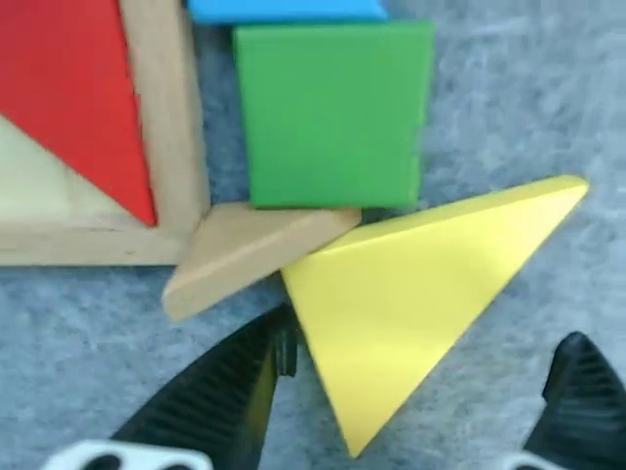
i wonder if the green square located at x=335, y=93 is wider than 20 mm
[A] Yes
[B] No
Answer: [A]
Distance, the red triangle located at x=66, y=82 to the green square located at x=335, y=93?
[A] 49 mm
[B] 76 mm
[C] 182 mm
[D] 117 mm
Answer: [A]
